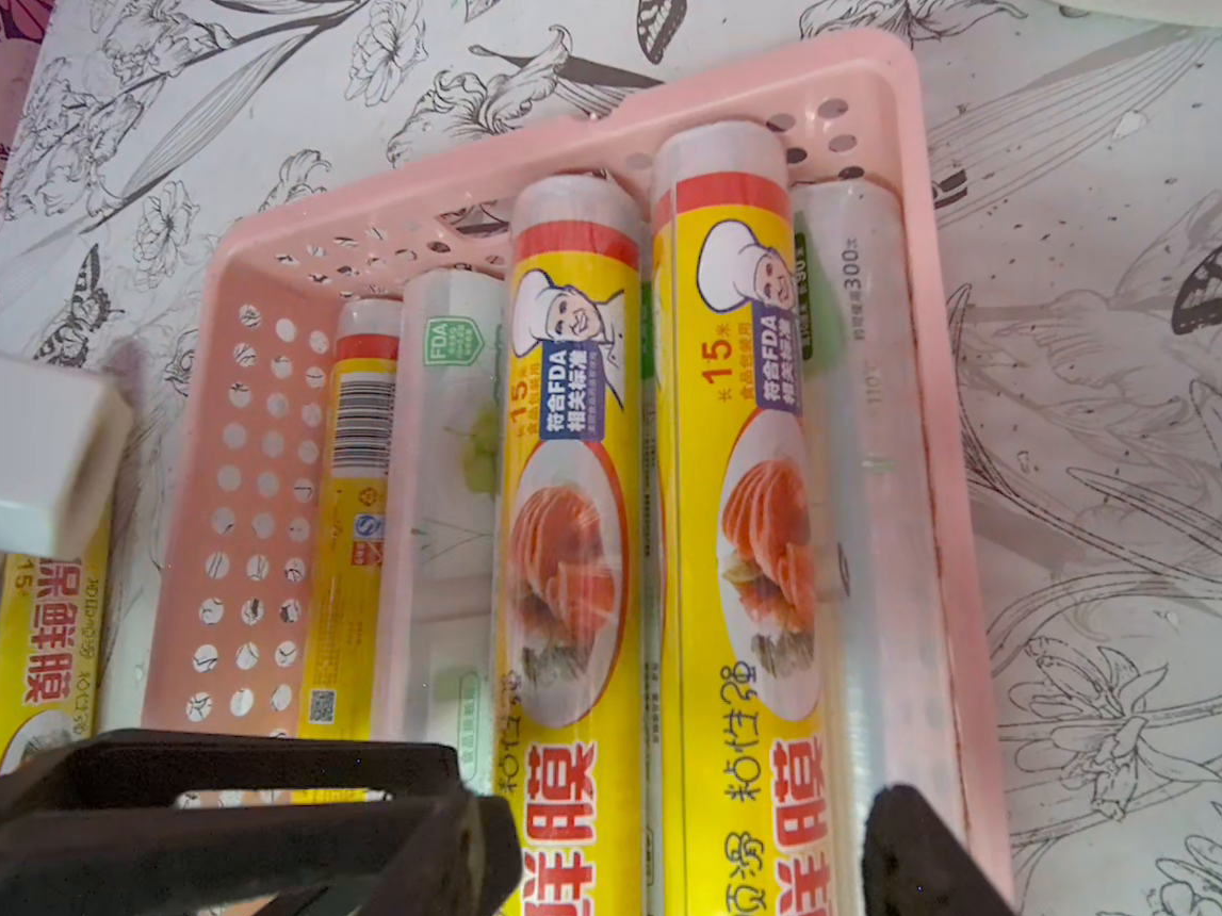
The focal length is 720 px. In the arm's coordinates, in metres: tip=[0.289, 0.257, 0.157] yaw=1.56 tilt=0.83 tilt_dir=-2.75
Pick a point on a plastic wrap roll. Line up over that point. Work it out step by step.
Plastic wrap roll: at (747, 761)
Where the gripper would land: (810, 758)
Error right in the image ≈ -0.012 m
Error up in the image ≈ 0.000 m
Image right, in the arm's axes = (cos(yaw), sin(yaw)) = (cos(1.56), sin(1.56)) = (0.011, 1.000)
Image up, in the arm's axes = (-sin(yaw), cos(yaw)) = (-1.000, 0.011)
Move = error right · image right + error up · image up = -0.012 · (0.011, 1.000) + 0.000 · (-1.000, 0.011) = (0.000, -0.012) m
Target = tip + move = (0.289, 0.257) + (0.000, -0.012) = (0.289, 0.245) m
Distance to move = √(0.000² + (-0.012)²) = 0.012 m
Lined up before the move (within 0.02 m)? 0.012 < 0.02, so yes
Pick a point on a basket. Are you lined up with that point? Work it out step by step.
Basket: at (833, 91)
Where the gripper would land: (810, 758)
Error right in the image ≈ 0.014 m
Error up in the image ≈ 0.157 m
Image right, in the arm's axes = (cos(yaw), sin(yaw)) = (cos(1.56), sin(1.56)) = (0.011, 1.000)
Image up, in the arm's axes = (-sin(yaw), cos(yaw)) = (-1.000, 0.011)
Move = error right · image right + error up · image up = 0.014 · (0.011, 1.000) + 0.157 · (-1.000, 0.011) = (-0.157, 0.016) m
Target = tip + move = (0.289, 0.257) + (-0.157, 0.016) = (0.132, 0.273) m
Distance to move = √((-0.157)² + 0.016²) = 0.158 m
Lined up (within 0.02 m)? 0.158 ≥ 0.02, so no
